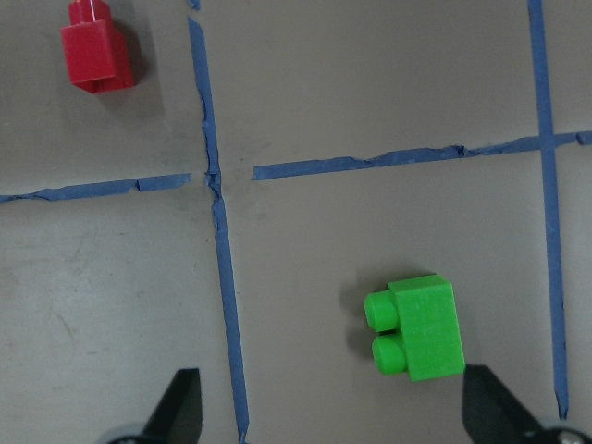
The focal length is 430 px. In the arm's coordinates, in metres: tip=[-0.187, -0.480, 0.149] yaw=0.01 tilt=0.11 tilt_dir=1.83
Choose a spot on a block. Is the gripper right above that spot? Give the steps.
Block: at (413, 319)
Going straight down, the gripper lands at: (320, 298)
Offset right in the picture ≈ 0.061 m
Offset up in the picture ≈ -0.010 m
Picture right, in the arm's axes = (cos(yaw), sin(yaw)) = (cos(0.01), sin(0.01)) = (1.000, 0.010)
Picture up, in the arm's axes = (-sin(yaw), cos(yaw)) = (-0.010, 1.000)
Move = offset right × picture right + offset up × picture up = 0.061 × (1.000, 0.010) + (-0.010) × (-0.010, 1.000) = (0.061, -0.009) m
Target = tip + move = (-0.187, -0.480) + (0.061, -0.009) = (-0.126, -0.489) m
Distance to move = √(0.061² + (-0.009)²) = 0.062 m
Lined up (within 0.02 m)? 0.062 ≥ 0.02, so no
